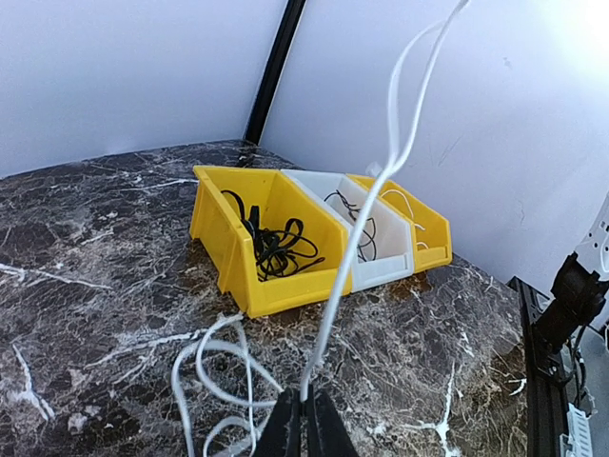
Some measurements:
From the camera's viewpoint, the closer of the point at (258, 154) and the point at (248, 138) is the point at (258, 154).
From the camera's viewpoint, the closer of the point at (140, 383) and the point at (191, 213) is the point at (140, 383).
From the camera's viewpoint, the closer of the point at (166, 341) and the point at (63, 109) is the point at (166, 341).
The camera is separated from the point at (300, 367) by 26.1 centimetres.
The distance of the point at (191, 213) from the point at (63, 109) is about 27.5 centimetres.
